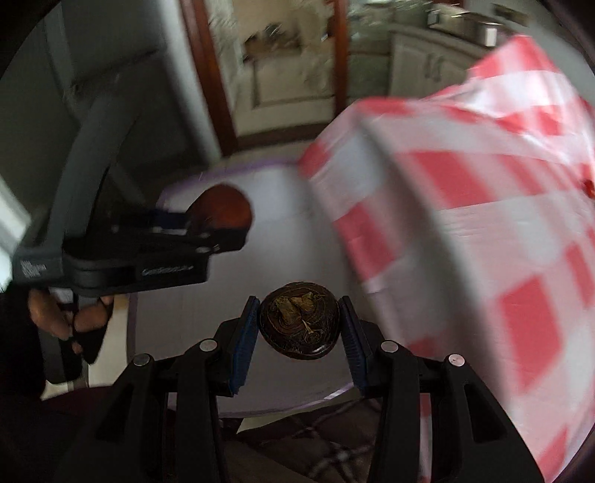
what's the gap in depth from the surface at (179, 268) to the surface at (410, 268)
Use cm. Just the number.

2.1

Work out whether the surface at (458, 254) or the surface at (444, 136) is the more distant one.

surface at (444, 136)

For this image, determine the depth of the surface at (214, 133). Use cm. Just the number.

121.0

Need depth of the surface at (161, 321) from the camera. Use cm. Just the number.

23.5

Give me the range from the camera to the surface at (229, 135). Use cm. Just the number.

127.6

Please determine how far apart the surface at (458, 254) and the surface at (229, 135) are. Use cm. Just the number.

146.7

